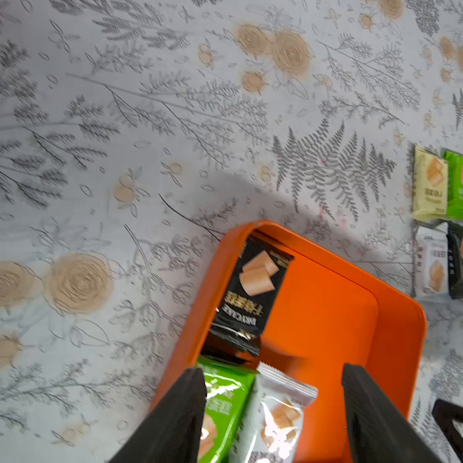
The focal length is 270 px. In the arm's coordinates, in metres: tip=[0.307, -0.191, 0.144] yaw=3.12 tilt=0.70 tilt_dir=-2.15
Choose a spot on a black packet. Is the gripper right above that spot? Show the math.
Black packet: pixel (242, 316)
Where the gripper would land: (216, 325)
Offset right in the picture ≈ 0.025 m
Offset up in the picture ≈ -0.001 m
Picture right, in the arm's axes = (cos(yaw), sin(yaw)) = (cos(3.12), sin(3.12)) = (-1.000, 0.022)
Picture up, in the arm's axes = (-sin(yaw), cos(yaw)) = (-0.022, -1.000)
Move = offset right × picture right + offset up × picture up = 0.025 × (-1.000, 0.022) + (-0.001) × (-0.022, -1.000) = (-0.025, 0.002) m
Target = tip + move = (0.307, -0.191) + (-0.025, 0.002) = (0.282, -0.189) m
Distance to move = √((-0.025)² + 0.002²) = 0.025 m
Lined up (within 0.02 m)? 0.025 ≥ 0.02, so no
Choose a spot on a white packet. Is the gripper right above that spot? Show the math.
White packet: pixel (279, 399)
Where the gripper would land: (216, 325)
Offset right in the picture ≈ 0.055 m
Offset up in the picture ≈ -0.061 m
Picture right, in the arm's axes = (cos(yaw), sin(yaw)) = (cos(3.12), sin(3.12)) = (-1.000, 0.022)
Picture up, in the arm's axes = (-sin(yaw), cos(yaw)) = (-0.022, -1.000)
Move = offset right × picture right + offset up × picture up = 0.055 × (-1.000, 0.022) + (-0.061) × (-0.022, -1.000) = (-0.054, 0.062) m
Target = tip + move = (0.307, -0.191) + (-0.054, 0.062) = (0.253, -0.129) m
Distance to move = √((-0.054)² + 0.062²) = 0.082 m
Lined up (within 0.02 m)? 0.082 ≥ 0.02, so no
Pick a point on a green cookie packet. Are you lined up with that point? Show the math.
Green cookie packet: pixel (462, 183)
Where the gripper would land: (216, 325)
Offset right in the picture ≈ 0.324 m
Offset up in the picture ≈ 0.126 m
Picture right, in the arm's axes = (cos(yaw), sin(yaw)) = (cos(3.12), sin(3.12)) = (-1.000, 0.022)
Picture up, in the arm's axes = (-sin(yaw), cos(yaw)) = (-0.022, -1.000)
Move = offset right × picture right + offset up × picture up = 0.324 × (-1.000, 0.022) + 0.126 × (-0.022, -1.000) = (-0.327, -0.119) m
Target = tip + move = (0.307, -0.191) + (-0.327, -0.119) = (-0.020, -0.310) m
Distance to move = √((-0.327)² + (-0.119)²) = 0.348 m
Lined up (within 0.02 m)? 0.348 ≥ 0.02, so no
